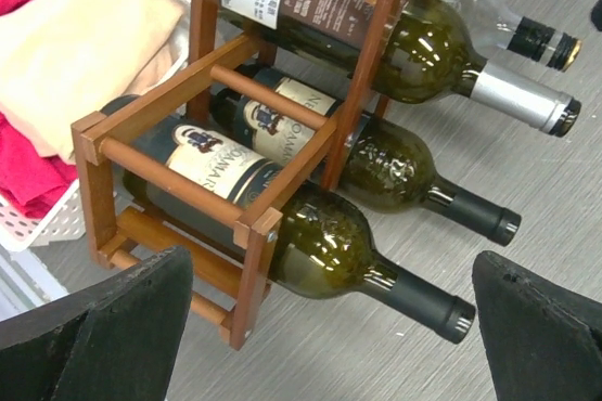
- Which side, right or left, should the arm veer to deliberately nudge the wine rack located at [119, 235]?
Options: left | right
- left
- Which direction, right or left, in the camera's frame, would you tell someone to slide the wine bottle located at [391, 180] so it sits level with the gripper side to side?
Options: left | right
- left
